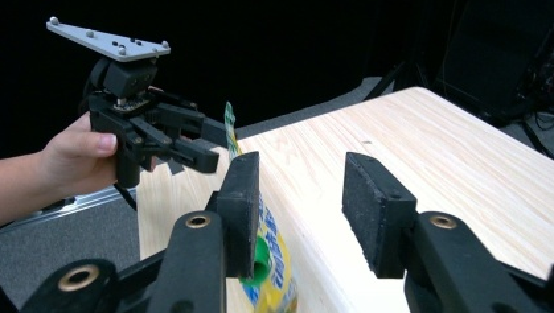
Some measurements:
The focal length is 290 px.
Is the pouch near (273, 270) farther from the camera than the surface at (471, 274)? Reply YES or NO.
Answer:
YES
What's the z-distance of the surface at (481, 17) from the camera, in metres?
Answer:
1.189 metres
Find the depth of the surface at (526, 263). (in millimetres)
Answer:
321 millimetres
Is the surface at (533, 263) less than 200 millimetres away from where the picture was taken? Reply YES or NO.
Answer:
NO
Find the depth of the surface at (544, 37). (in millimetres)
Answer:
1109 millimetres
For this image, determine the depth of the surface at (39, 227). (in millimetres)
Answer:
1160 millimetres
